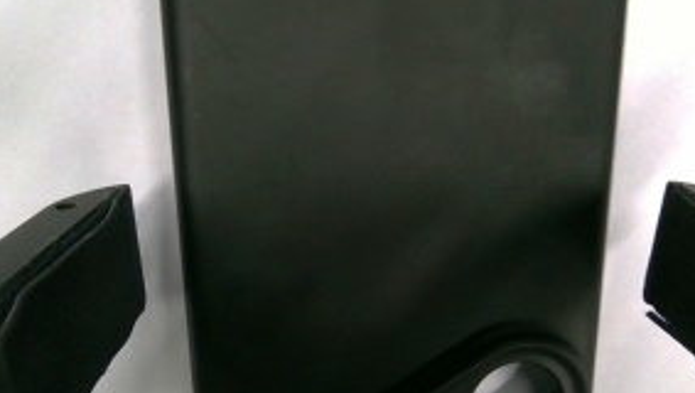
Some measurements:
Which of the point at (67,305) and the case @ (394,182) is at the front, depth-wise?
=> The point at (67,305) is the nearer one.
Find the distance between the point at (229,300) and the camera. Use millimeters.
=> Roughly 95 mm from the viewpoint.
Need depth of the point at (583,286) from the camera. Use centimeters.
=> The camera is 9.9 cm from the point at (583,286).
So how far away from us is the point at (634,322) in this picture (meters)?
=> Around 0.113 m.
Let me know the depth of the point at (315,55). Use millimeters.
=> I'd say 88 mm.
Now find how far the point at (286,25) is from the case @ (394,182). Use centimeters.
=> Estimated: 3.2 cm.
